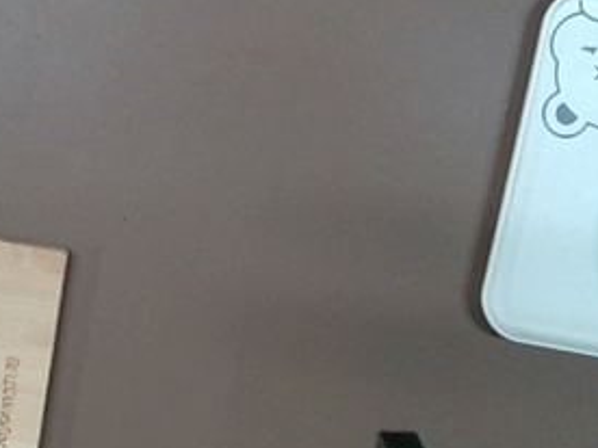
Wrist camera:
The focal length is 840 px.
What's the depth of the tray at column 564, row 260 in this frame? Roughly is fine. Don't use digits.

sixty-six centimetres

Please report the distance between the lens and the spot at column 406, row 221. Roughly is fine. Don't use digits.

sixty-four centimetres

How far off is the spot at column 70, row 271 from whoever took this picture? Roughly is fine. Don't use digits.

sixty-one centimetres

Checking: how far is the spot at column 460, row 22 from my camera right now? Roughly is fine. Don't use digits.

sixty-two centimetres

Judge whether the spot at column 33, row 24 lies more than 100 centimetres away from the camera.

no

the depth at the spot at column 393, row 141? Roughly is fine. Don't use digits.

sixty-three centimetres

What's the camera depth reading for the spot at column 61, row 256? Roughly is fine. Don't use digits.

fifty-nine centimetres

